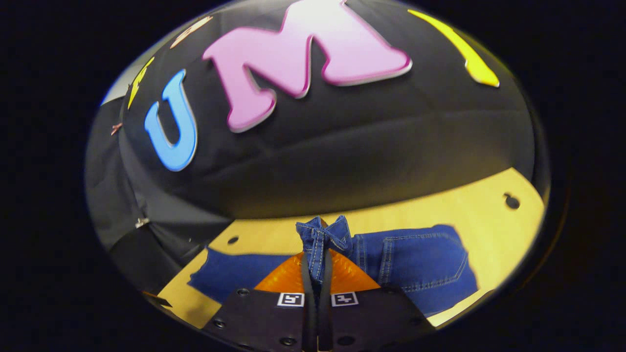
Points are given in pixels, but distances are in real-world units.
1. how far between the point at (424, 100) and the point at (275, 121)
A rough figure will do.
29 cm
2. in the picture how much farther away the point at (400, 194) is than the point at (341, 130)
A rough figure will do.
7 cm
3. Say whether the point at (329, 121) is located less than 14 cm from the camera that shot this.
No
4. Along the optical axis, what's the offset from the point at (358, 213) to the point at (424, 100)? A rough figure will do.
-15 cm
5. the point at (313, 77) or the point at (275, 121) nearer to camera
The point at (313, 77)
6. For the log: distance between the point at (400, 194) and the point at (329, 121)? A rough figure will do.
25 cm
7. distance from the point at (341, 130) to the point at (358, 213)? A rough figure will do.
22 cm
